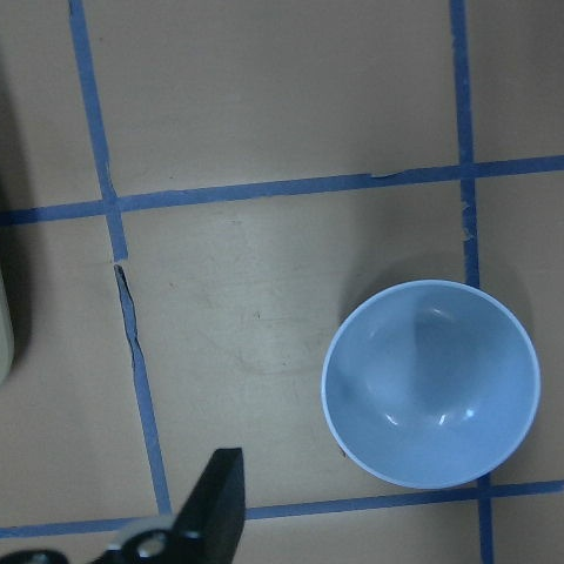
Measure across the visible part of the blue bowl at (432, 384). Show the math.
Actual size ≈ 13.4 cm
Opposite edges: (322, 384), (539, 384)
Size in pixels = 539 - 322 = 217 px
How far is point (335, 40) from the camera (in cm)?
34.8
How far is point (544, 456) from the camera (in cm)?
41.1
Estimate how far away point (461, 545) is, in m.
0.43
